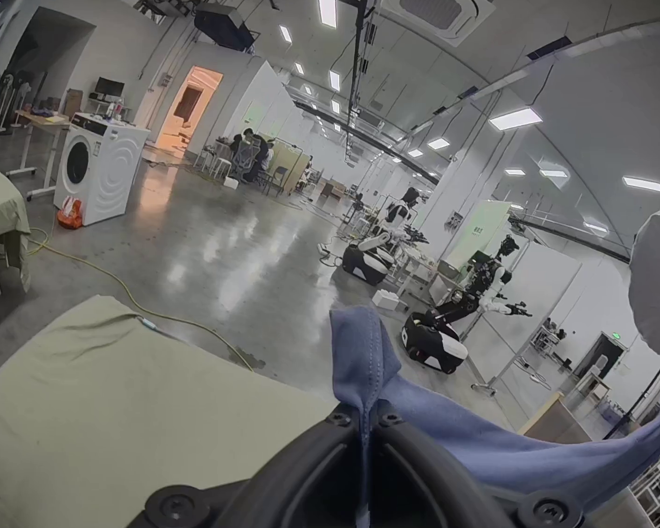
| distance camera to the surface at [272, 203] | 18.8 feet. |
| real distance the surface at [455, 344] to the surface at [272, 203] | 15.5 feet. |
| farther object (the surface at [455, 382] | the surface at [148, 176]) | The surface at [148, 176]. |
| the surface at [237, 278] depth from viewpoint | 7.5 feet. |
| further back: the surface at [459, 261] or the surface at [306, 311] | The surface at [459, 261]. |
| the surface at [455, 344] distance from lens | 7.7 feet. |
